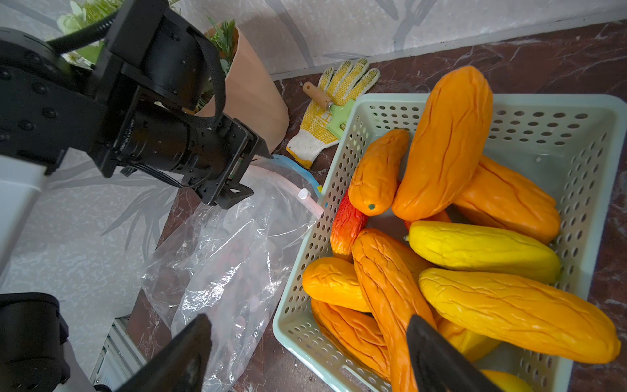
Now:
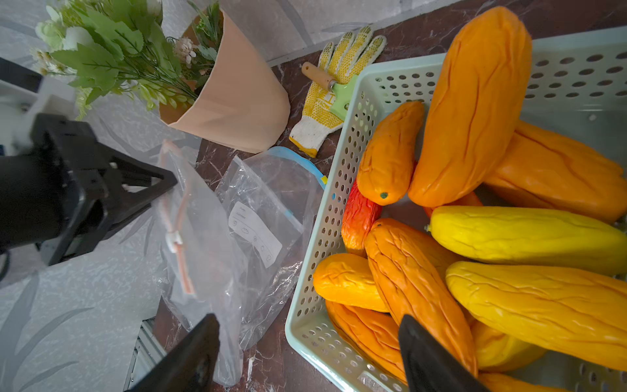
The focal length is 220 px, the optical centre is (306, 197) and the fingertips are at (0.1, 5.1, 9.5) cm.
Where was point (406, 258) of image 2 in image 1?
[387, 262]
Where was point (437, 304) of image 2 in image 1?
[411, 302]
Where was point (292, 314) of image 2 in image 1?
[281, 310]
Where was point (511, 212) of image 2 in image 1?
[472, 228]
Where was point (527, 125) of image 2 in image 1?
[488, 160]
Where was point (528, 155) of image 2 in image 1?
[488, 184]
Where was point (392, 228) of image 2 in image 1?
[376, 236]
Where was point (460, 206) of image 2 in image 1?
[434, 221]
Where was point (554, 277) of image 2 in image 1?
[500, 281]
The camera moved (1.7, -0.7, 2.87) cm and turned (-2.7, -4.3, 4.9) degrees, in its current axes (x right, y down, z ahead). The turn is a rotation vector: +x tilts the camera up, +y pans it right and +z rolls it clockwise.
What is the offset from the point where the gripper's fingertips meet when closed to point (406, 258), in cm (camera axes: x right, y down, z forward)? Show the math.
Match in image 1: (387, 262)
Lens distortion: small, but non-square pixels can throw off triangulation
Depth ≈ 20.3 cm
Right of the camera ≈ 9.3 cm
Down from the camera ≈ 5.3 cm
From the fingertips = (right, down, depth) - fingertips = (9.3, 5.3, 20.3) - (0.1, 5.1, 9.5) = (9.2, 0.2, 10.8) cm
Between the fingers? no
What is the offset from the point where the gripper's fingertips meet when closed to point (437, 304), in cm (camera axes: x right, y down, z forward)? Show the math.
Match in image 1: (411, 302)
Lens distortion: small
Without the rotation = (411, 302) rotated by (2.7, 4.3, -4.9) degrees = (438, 283)
Disparity in y = 283 - 304 = -21 px
Pixels from centre = 283 - 197 = 86 px
Depth = (focal length × move down - pixels from centre × move ahead) / disparity = (220 × (-0.7) - 86 × 2.87) / (-21) = (-154 - 246.82) / (-21) = -400.82 / (-21) = 19.1 cm
Right of the camera ≈ 11.4 cm
Down from the camera ≈ 8.7 cm
From the fingertips = (right, down, depth) - fingertips = (11.4, 8.7, 19.1) - (0.1, 5.1, 9.5) = (11.3, 3.6, 9.6) cm
Between the fingers? no
